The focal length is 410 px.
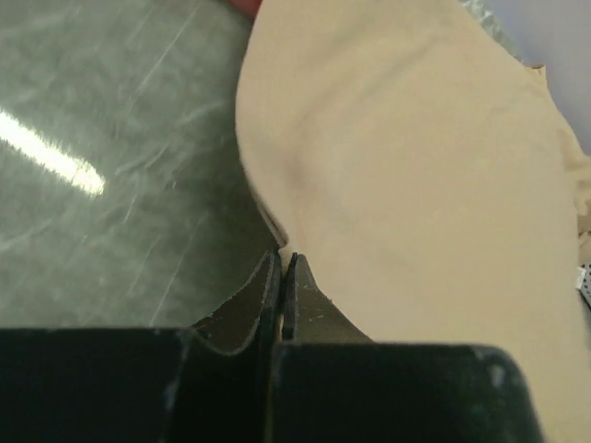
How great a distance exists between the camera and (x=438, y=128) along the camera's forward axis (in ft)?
1.339

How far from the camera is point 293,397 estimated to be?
0.103ft

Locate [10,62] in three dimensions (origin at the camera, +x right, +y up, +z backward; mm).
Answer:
(-170, 95, -240)

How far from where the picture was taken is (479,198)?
439 mm

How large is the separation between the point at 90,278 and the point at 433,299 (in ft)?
0.986

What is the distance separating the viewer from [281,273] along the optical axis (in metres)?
0.123

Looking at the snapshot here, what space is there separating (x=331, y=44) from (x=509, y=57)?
288mm

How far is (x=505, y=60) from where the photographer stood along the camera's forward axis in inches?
18.71

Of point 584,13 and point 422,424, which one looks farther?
point 584,13

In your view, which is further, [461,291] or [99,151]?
[461,291]

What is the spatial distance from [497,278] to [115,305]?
1.300 ft

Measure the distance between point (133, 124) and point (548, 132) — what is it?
1.684 ft

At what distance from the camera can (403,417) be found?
0.030 meters

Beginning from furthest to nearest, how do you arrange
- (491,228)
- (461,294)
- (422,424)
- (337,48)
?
1. (491,228)
2. (461,294)
3. (337,48)
4. (422,424)

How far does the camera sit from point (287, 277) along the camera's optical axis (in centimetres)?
11.9

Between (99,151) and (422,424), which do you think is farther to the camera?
(99,151)

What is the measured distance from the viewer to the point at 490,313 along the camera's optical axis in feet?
1.457

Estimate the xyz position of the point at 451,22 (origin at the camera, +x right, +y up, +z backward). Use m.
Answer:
(0.164, 0.210, -0.413)

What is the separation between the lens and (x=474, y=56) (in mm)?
441

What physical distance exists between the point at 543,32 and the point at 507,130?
157mm

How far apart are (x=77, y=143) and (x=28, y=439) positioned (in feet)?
0.872

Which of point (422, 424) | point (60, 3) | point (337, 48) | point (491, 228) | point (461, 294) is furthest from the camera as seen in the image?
point (491, 228)

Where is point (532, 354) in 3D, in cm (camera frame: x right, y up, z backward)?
(28.6, -16.1, -47.8)
